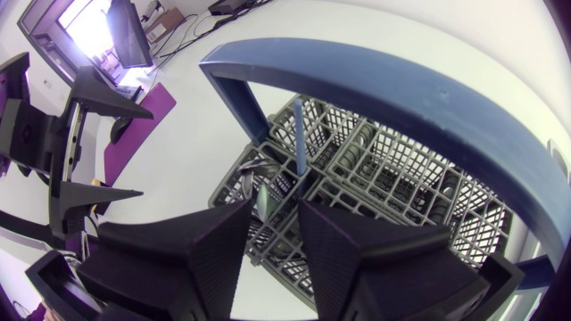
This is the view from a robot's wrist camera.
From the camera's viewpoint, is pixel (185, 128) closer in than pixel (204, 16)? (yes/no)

Yes

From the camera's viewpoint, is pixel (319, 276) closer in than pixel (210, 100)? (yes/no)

Yes

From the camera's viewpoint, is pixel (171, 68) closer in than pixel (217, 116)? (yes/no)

No

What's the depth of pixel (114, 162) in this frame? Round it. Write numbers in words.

Forty-eight centimetres

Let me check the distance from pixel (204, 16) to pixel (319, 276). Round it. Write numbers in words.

One hundred twenty-one centimetres

